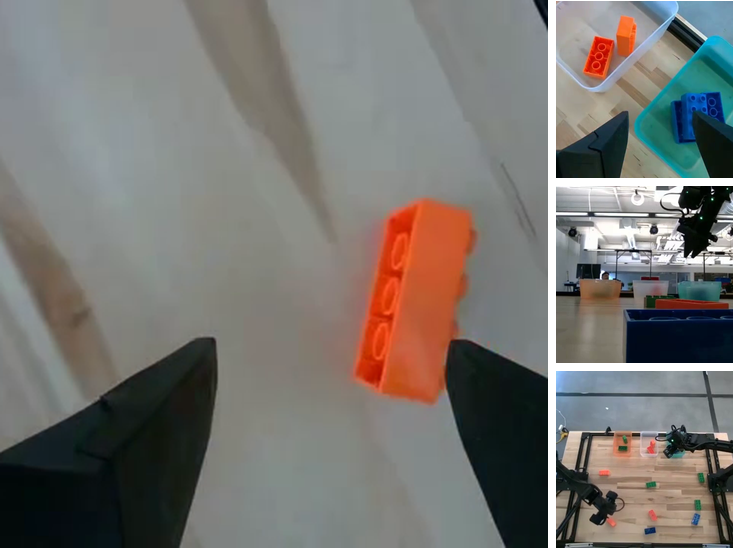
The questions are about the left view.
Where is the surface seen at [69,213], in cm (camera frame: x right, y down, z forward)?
(-7.2, -2.1, 17.6)

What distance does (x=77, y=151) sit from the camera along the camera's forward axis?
0.581 feet

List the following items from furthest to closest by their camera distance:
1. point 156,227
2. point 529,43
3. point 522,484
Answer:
point 529,43 → point 156,227 → point 522,484

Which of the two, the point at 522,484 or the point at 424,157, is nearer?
the point at 522,484

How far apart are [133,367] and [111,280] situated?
0.031 metres

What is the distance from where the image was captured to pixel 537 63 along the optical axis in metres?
0.200

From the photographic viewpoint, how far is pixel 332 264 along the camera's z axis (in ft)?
0.607

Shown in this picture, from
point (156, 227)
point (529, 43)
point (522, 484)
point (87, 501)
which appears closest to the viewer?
point (87, 501)

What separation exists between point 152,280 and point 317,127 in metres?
0.084

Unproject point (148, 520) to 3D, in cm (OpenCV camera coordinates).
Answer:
(-1.8, 3.5, 6.9)

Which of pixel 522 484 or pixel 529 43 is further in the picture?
pixel 529 43

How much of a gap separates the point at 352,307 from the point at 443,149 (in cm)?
7.3

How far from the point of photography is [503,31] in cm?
19.9

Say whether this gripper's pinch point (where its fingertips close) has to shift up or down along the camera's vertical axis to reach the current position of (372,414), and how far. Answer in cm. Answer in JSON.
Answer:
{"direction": "down", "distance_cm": 3.3}

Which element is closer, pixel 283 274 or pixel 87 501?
pixel 87 501

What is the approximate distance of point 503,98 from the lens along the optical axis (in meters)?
0.197

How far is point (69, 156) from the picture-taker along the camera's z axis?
0.177 metres

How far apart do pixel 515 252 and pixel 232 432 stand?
0.131m

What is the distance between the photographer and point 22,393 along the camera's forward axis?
0.170 meters

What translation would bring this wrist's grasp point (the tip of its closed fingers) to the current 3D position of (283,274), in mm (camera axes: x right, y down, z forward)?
(-11, -20, 74)

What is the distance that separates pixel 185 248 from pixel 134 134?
0.147ft

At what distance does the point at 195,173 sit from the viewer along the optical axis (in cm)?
18.1

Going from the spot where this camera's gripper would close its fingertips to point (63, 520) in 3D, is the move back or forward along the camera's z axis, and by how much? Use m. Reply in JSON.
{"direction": "back", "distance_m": 0.061}

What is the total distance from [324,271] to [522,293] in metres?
0.082

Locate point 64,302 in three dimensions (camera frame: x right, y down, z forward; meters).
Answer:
(-0.072, 0.010, 0.174)

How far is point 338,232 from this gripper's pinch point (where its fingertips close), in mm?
86

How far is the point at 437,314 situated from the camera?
0.151m
